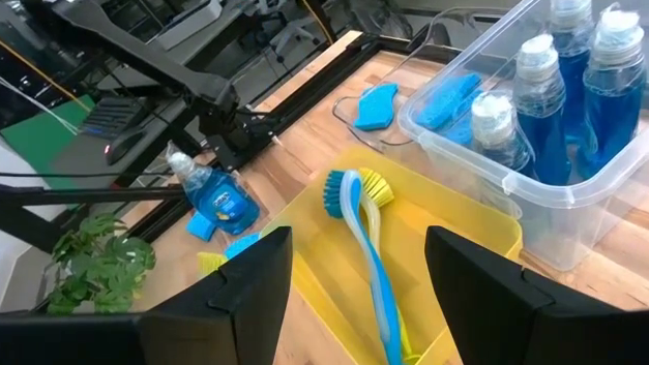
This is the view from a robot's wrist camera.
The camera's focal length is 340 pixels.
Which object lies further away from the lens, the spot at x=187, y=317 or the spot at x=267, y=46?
spot at x=267, y=46

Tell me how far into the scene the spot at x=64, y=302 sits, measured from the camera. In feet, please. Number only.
1.8

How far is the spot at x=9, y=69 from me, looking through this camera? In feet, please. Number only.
10.0

